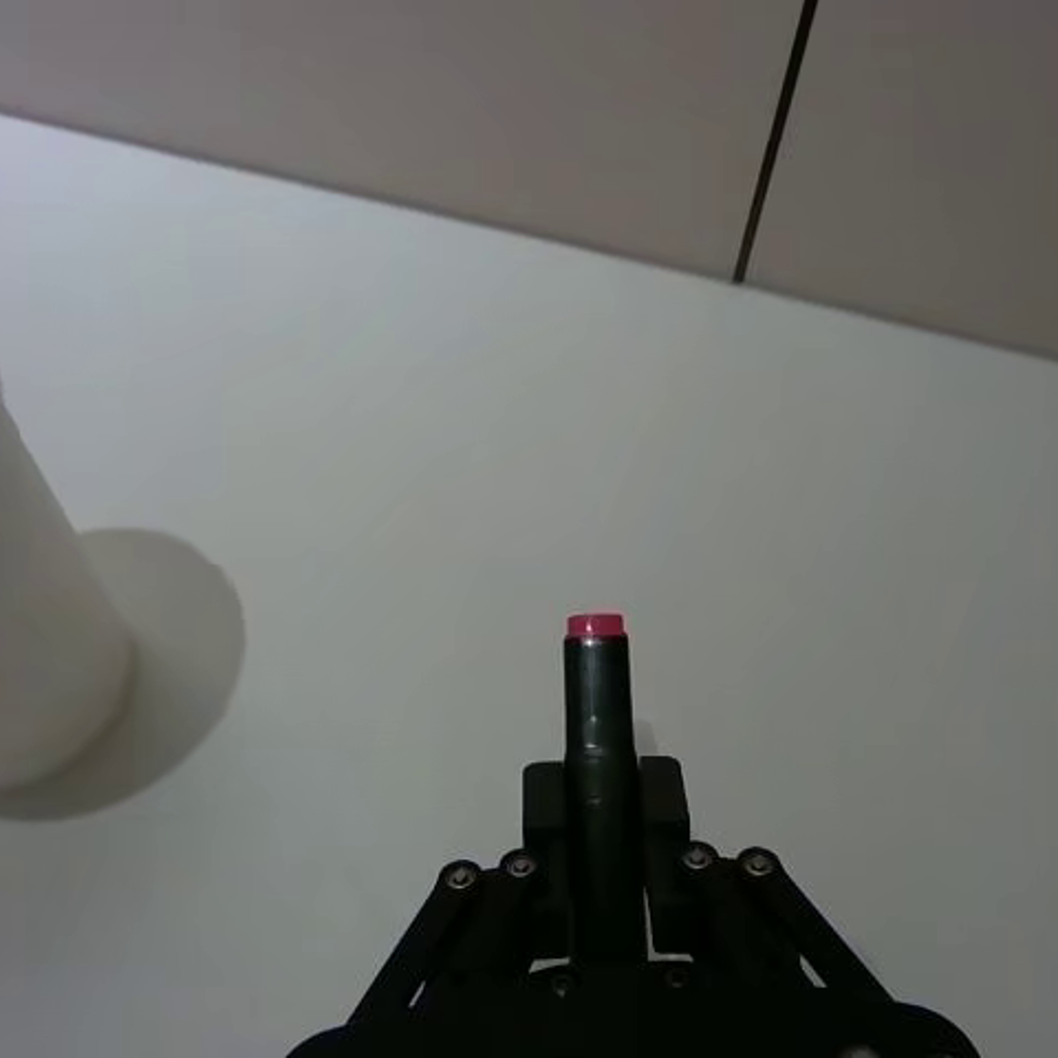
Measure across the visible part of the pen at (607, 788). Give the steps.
Actual size ≈ 1.3 cm
Opposite edges: (566, 790), (637, 787)
Size in pixels = √((637 - 566)² + (790 - 787)²) = 71 px
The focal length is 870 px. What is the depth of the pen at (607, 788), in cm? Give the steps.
Depth = focal length × actual size / size in pixels = 870 × 1.3 / 71 = 15.9 cm
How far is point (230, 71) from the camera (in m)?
0.356
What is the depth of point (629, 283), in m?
0.368
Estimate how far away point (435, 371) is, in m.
0.338
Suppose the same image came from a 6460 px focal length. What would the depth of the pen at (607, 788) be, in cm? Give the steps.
Depth = focal length × actual size / size in pixels = 6460 × 1.3 / 71 = 118.3 cm
